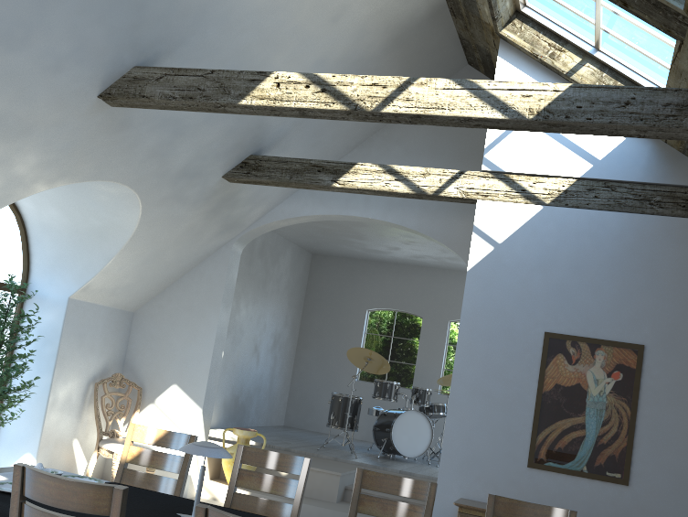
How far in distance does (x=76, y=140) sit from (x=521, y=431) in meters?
3.96

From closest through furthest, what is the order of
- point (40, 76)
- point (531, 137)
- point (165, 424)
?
1. point (40, 76)
2. point (531, 137)
3. point (165, 424)

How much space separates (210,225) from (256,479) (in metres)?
3.84

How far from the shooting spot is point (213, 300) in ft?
28.2

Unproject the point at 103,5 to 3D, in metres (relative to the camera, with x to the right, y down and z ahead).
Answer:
(-1.44, -1.51, 4.90)

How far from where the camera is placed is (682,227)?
6.17 meters

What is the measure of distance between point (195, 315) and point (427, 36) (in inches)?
147

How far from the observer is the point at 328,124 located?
303 inches

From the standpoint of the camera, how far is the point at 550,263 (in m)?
6.40

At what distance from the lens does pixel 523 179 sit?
6599mm

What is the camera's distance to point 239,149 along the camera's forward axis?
7.19m

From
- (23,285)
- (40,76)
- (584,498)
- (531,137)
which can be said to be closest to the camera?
(40,76)

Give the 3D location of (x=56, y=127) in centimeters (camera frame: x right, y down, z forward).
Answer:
(-198, -90, 559)

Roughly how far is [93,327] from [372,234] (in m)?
4.28

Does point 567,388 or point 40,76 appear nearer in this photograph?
point 40,76

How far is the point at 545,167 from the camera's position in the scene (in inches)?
258

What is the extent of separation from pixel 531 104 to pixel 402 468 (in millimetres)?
6169

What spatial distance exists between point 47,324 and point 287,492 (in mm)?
4081

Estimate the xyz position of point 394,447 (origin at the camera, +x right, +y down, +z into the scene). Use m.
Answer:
(0.65, 2.46, 10.49)

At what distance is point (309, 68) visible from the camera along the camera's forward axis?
671 cm

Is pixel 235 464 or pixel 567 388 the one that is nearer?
pixel 235 464

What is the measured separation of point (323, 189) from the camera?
725 cm

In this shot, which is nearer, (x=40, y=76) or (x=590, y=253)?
(x=40, y=76)
